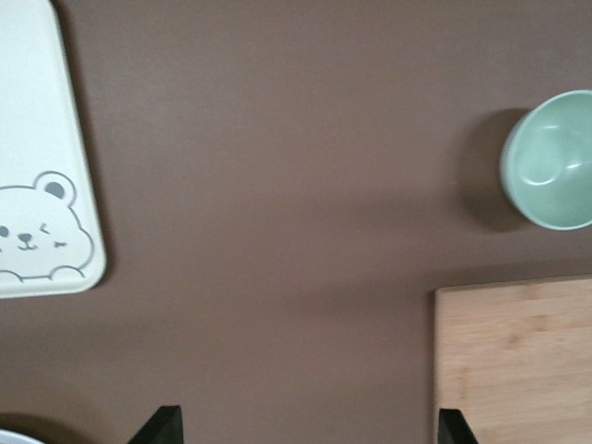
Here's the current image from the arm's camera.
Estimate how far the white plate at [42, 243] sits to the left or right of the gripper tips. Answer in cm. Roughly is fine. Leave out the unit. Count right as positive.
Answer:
-27
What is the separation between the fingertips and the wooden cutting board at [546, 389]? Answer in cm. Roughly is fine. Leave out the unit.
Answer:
41
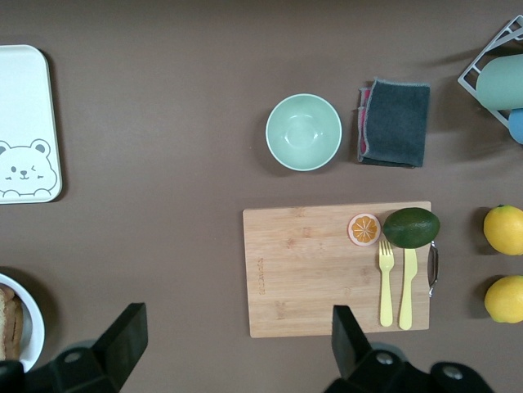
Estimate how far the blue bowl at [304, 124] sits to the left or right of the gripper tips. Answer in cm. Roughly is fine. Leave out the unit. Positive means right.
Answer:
+8
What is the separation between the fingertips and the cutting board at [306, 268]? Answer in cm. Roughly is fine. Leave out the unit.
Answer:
42
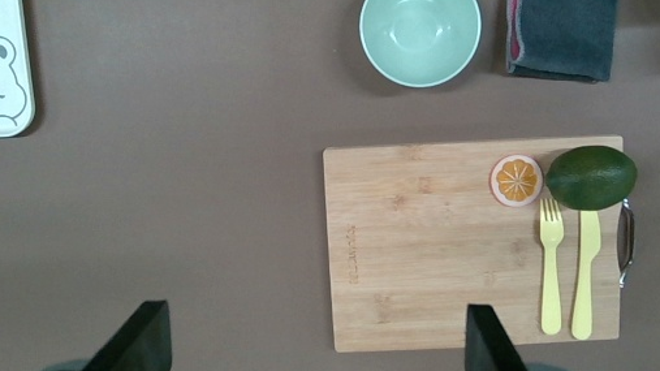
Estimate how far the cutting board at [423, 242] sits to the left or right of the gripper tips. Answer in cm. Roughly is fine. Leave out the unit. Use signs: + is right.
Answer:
+9
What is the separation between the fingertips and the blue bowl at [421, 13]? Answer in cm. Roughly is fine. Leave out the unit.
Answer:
42
